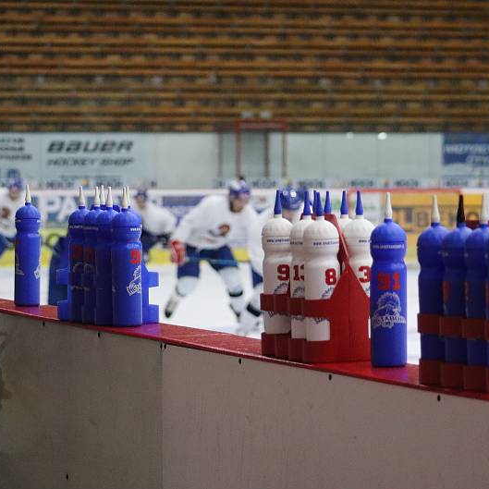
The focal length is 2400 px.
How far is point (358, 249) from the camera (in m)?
6.156
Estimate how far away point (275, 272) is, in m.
6.488
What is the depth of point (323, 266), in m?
6.012
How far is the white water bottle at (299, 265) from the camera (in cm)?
615.2
